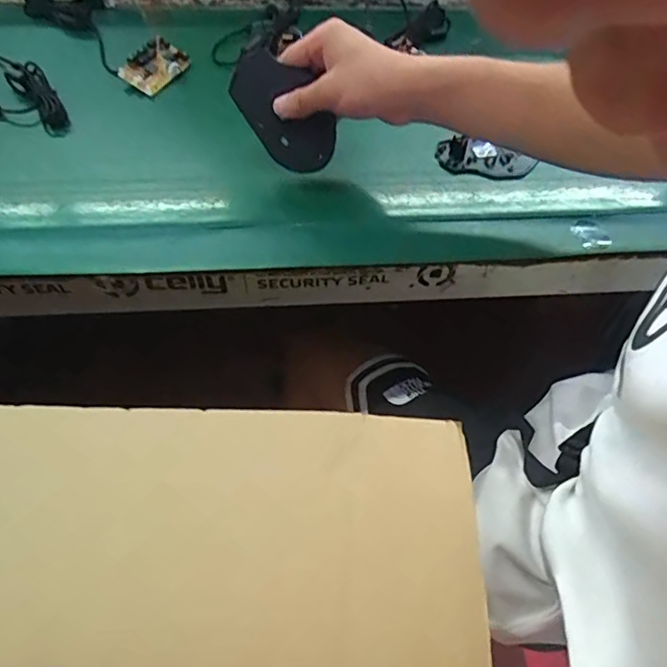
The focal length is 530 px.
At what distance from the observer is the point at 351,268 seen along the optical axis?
485mm

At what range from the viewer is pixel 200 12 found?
0.76 meters

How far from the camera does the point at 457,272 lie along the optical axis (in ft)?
1.63

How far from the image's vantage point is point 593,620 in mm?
250

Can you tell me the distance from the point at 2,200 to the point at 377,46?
0.36 metres

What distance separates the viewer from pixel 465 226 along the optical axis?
20.59 inches

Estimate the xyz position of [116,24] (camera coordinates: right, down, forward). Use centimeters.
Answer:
(-27.2, -37.8, 72.9)

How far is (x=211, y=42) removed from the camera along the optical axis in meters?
0.69

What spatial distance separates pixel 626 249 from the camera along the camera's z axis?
508 mm

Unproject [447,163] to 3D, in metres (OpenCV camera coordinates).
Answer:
(0.119, -0.171, 0.580)

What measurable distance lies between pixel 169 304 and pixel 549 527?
1.242 feet

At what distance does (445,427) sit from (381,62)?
0.32 meters

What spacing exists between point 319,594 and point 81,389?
30.18 inches

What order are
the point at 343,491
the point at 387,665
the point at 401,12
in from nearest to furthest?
the point at 387,665 → the point at 343,491 → the point at 401,12

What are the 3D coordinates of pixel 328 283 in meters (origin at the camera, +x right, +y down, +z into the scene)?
(-0.004, -0.042, 0.495)

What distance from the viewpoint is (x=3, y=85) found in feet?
2.03

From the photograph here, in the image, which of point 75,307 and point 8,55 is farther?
point 8,55

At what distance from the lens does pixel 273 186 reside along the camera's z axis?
1.783 ft

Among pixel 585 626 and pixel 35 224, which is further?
pixel 35 224

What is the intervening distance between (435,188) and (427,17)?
0.31 m

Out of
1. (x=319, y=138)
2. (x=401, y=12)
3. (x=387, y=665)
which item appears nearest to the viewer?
(x=387, y=665)

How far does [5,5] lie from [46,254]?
18.36 inches

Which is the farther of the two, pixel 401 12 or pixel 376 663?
pixel 401 12
